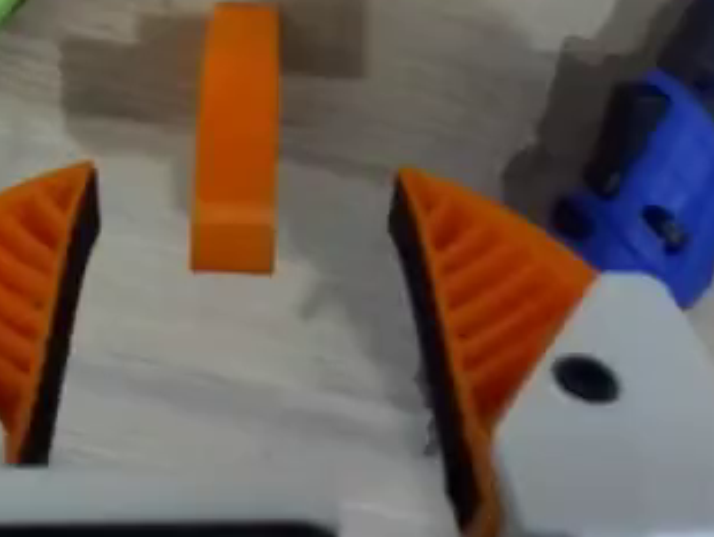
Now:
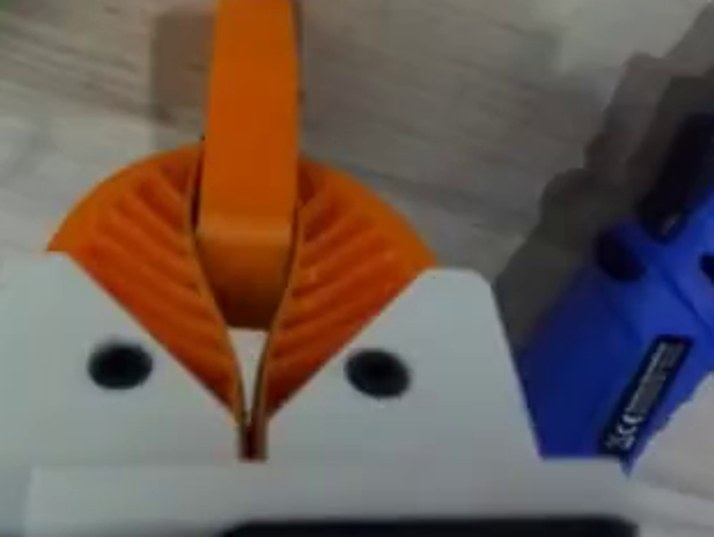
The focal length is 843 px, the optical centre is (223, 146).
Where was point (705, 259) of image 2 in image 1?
[646, 210]
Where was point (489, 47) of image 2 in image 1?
[439, 39]
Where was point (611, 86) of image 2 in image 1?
[550, 68]
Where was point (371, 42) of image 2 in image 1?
[335, 42]
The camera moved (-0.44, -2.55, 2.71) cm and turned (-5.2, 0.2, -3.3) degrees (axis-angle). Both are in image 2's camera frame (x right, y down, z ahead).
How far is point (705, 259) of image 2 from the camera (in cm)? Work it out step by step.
Same point in image 1: (646, 210)
Lens distortion: small
With the camera's turn undone = (646, 210) rotated by (5.2, -0.2, 3.3) degrees = (638, 157)
Shift in y = 157 - 259 = -102 px
Pixels from centre = 157 - 146 = 11 px
Depth = (focal length * move down - pixels from centre * move ahead) / shift = (843 * (-2.55) - 11 * 2.71) / (-102) = (-2149.65 - 29.81) / (-102) = -2179.46 / (-102) = 21.4 cm
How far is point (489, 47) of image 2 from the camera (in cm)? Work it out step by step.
Same point in image 1: (439, 39)
Lens distortion: small
With the camera's turn undone = (439, 39) rotated by (5.2, -0.2, 3.3) degrees = (447, -27)
Shift in y = -27 - 47 = -74 px
Pixels from centre = -27 - 146 = -173 px
Depth = (focal length * move down - pixels from centre * move ahead) / shift = (843 * (-2.55) - (-173) * 2.71) / (-74) = (-2149.65 - (-468.83)) / (-74) = -1680.82 / (-74) = 22.7 cm
